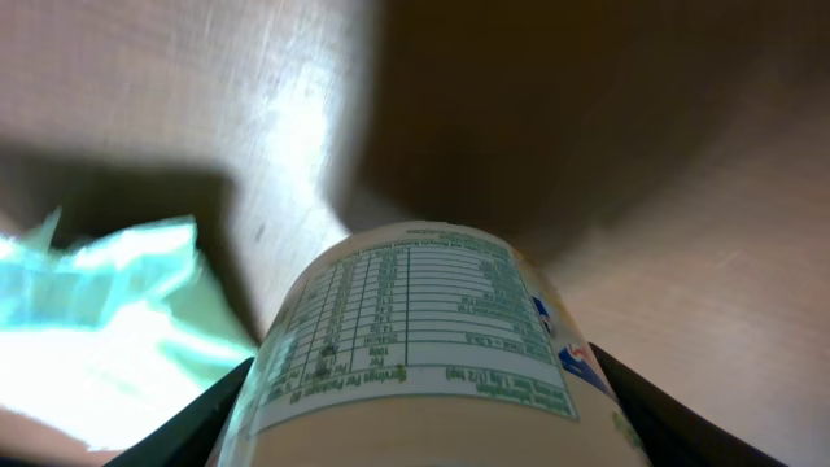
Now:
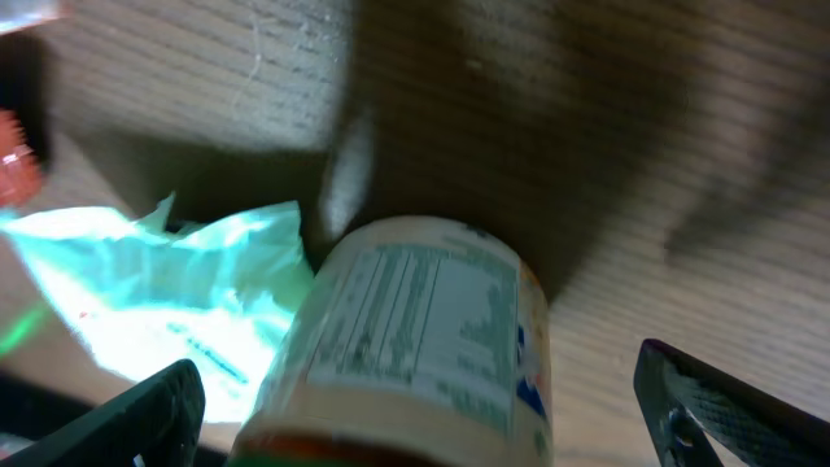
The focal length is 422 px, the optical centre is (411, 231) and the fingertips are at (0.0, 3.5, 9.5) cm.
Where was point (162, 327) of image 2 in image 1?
[50, 346]
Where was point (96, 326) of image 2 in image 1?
out of view
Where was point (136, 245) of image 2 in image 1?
[15, 271]
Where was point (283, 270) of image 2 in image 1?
[183, 282]
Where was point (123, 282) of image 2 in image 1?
[3, 304]
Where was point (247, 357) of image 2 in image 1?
[151, 375]
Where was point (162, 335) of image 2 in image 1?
[50, 354]
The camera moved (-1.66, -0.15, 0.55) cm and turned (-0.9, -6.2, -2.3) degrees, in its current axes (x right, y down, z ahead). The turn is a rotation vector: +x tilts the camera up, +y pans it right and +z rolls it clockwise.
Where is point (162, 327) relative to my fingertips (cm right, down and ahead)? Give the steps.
Match in image 1: (50, 346)
Lens distortion: small
Without the rotation = (50, 346) rotated by (0.9, 6.2, 2.3) degrees = (120, 318)
Shift in x = 120 - 162 = -42 px
Pixels from centre = 120 - 411 = -291 px
Depth = (focal length × move right - pixels from centre × move ahead) / shift = (422 × (-1.66) - (-291) × 0.55) / (-42) = (-700.52 - (-160.05)) / (-42) = -540.47 / (-42) = 12.9 cm
Right of the camera = (x - centre x) × depth / focal length = (162 - 411) × 12.9 / 422 = -7.6 cm
Down from the camera = (y - centre y) × depth / focal length = (327 - 231) × 12.9 / 422 = 2.9 cm
Offset = (right, down, depth) - fingertips = (-7.6, 2.9, 12.9) - (0.0, 3.5, 9.5) = (-7.6, -0.6, 3.4) cm
If I closed now, would that point be between the fingertips? no
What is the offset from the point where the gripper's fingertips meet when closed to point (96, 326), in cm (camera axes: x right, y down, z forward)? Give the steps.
Match in image 1: out of view, so can't triangulate
Estimated depth ≈ 12.5 cm
Right of the camera = (x - centre x) × depth / focal length = (96 - 411) × 12.5 / 422 = -9.3 cm
Down from the camera = (y - centre y) × depth / focal length = (326 - 231) × 12.5 / 422 = 2.8 cm
Offset = (right, down, depth) - fingertips = (-9.3, 2.8, 12.5) - (0.0, 3.5, 9.5) = (-9.3, -0.7, 3.0) cm
If I closed now, would that point be between the fingertips? no
